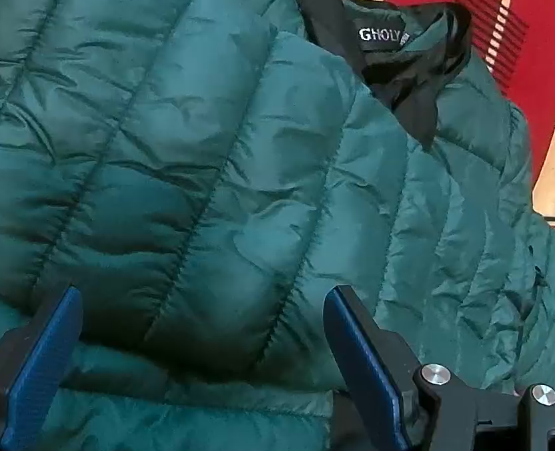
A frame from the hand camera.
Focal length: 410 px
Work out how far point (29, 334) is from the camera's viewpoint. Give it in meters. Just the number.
0.080

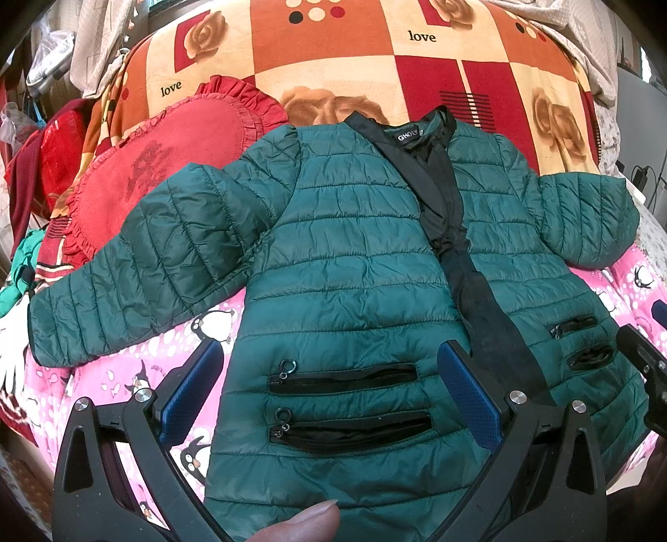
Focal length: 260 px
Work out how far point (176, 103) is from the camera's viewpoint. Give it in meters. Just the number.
0.319

